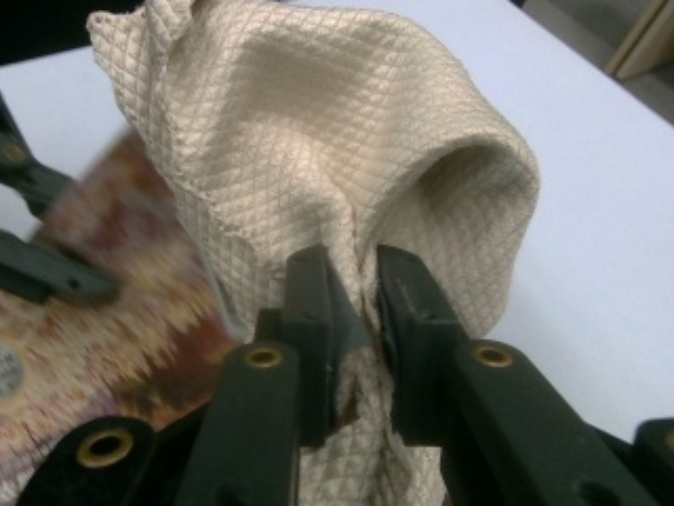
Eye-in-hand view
How far from the camera would you say the spot at [268, 294] is, in millimeters?

The spot at [268, 294] sits about 99 millimetres away.

In this picture, how far from the camera is the cream waffle-weave cloth located at [325, 135], in millimeters?

110 millimetres from the camera.

In terms of distance from the camera, does the spot at [569, 192] exceed the spot at [510, 207]? (Y/N)

Y

The spot at [569, 205] further away than the spot at [20, 313]? (Y/N)

Y

Quick one: depth of the spot at [498, 365], in millimeters?

67 millimetres, roughly.

What distance separates the cream waffle-weave cloth located at [325, 135] from the spot at [20, 313], in millimeters?

Straight line: 148 millimetres.

What is the true 3D distance from the spot at [36, 380] to the spot at [569, 205], in millimeters?

It's about 313 millimetres.

In this picture, how far from the camera is the spot at [36, 380], in millimeters?

Around 174 millimetres.

